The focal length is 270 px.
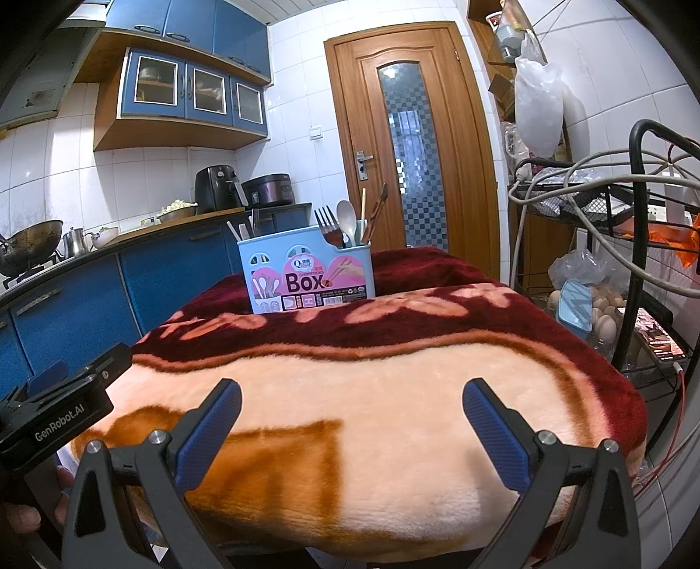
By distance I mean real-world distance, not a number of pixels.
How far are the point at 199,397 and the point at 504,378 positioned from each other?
0.246 m

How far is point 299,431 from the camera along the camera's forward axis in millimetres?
156

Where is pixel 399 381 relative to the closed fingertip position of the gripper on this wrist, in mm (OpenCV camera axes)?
(34, 20, 59)

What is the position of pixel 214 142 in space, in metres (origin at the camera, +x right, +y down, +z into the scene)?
(-0.841, -0.996, 1.274)

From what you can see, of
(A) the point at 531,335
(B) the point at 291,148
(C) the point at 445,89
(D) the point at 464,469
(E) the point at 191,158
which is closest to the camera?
(D) the point at 464,469

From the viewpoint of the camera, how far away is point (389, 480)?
115mm

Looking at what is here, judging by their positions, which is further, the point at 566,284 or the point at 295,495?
the point at 566,284

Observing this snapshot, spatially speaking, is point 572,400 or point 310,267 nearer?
point 572,400

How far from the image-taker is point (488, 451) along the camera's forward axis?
8.0 centimetres

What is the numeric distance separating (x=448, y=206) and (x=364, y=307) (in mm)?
1299

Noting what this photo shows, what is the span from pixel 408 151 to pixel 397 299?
4.398ft

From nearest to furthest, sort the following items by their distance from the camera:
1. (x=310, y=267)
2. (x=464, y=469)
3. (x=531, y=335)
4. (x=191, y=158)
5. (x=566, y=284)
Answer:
1. (x=464, y=469)
2. (x=531, y=335)
3. (x=310, y=267)
4. (x=566, y=284)
5. (x=191, y=158)

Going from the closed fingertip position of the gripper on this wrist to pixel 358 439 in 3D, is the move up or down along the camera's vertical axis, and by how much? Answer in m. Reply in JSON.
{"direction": "down", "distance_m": 0.044}

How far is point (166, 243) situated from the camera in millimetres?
691

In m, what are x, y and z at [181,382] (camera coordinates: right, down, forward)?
(-0.170, 0.079, 0.222)

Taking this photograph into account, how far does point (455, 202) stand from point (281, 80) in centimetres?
142.4

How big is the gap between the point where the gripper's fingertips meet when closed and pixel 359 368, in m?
0.084

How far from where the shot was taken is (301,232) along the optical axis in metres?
0.348

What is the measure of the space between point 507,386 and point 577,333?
0.233 meters

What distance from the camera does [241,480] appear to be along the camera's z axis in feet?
0.398

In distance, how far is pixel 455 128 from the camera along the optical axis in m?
1.184

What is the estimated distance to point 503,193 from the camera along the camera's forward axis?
4.071 ft

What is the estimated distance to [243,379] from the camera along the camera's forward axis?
0.219m

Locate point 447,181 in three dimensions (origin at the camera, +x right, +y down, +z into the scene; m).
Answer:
(0.542, -0.686, 1.331)

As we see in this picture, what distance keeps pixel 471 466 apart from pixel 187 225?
97.2cm

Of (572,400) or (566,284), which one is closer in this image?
(572,400)

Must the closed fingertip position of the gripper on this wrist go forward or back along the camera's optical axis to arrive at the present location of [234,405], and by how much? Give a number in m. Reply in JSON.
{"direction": "back", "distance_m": 0.027}
